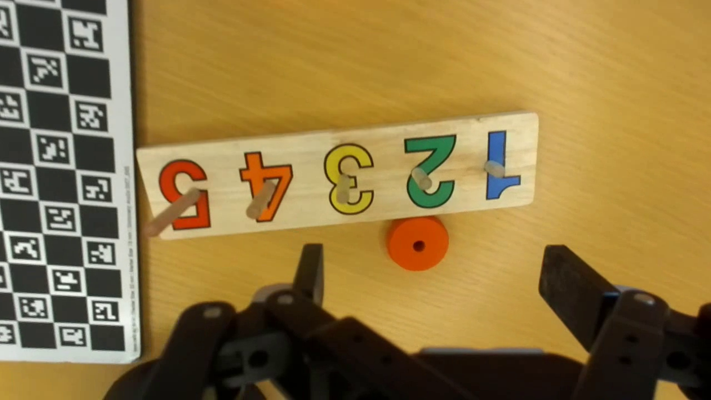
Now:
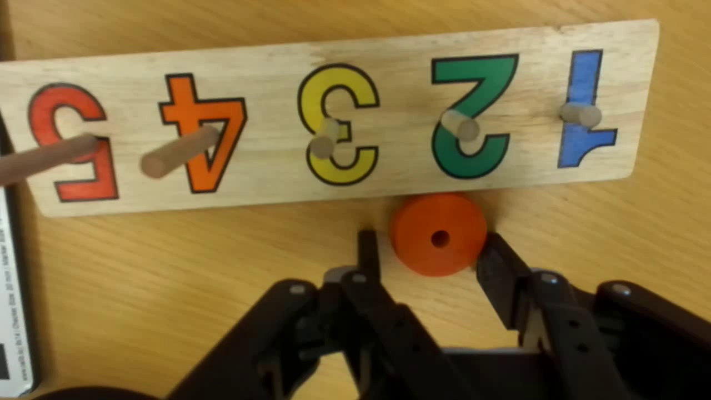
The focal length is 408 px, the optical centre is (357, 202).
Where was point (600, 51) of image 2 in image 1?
[504, 131]
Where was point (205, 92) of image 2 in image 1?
[267, 162]
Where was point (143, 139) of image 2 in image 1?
[228, 190]
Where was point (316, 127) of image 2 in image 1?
[335, 180]
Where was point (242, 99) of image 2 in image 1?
[290, 165]
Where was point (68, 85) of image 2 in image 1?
[185, 160]
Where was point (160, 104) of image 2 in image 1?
[240, 170]
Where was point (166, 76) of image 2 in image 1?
[245, 154]
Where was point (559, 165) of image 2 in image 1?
[486, 198]
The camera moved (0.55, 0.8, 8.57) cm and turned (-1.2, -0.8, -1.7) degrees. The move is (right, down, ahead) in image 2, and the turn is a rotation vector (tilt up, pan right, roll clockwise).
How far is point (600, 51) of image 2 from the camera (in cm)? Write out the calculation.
Same point in image 1: (504, 131)
Lens distortion: small
With the camera's turn undone = (504, 131) rotated by (1.2, 0.8, 1.7) degrees = (513, 126)
Shift in x = 513 - 600 = -87 px
Pixels from centre = 513 - 357 = 156 px
Depth = (focal length * move right - pixels from centre * move ahead) / shift = (408 * 0.55 - 156 * 8.57) / (-87) = (224.4 - 1336.92) / (-87) = -1112.52 / (-87) = 12.8 cm
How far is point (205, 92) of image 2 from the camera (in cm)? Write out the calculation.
Same point in image 1: (267, 162)
Lens distortion: small
With the camera's turn undone = (267, 162) rotated by (1.2, 0.8, 1.7) degrees = (274, 151)
Shift in x = 274 - 205 = 69 px
Pixels from centre = 274 - 357 = -83 px
Depth = (focal length * move right - pixels from centre * move ahead) / shift = (408 * 0.55 - (-83) * 8.57) / 69 = (224.4 - (-711.31)) / 69 = 935.71 / 69 = 13.6 cm
